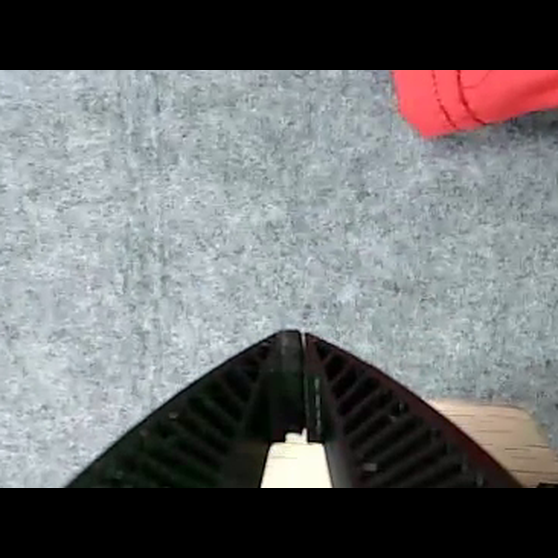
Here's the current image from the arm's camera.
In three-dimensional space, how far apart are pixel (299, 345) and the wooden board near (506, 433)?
11.1cm

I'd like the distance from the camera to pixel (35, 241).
24.1cm

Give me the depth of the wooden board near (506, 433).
21.7cm

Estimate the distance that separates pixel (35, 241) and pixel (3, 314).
2.9cm

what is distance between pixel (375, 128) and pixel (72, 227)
10.6cm

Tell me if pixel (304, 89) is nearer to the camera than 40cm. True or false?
True

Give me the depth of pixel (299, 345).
13.6cm

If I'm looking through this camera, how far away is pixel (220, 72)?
21.5cm

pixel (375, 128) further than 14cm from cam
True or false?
True

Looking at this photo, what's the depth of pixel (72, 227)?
23.7cm

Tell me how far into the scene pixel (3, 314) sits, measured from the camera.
25.0cm

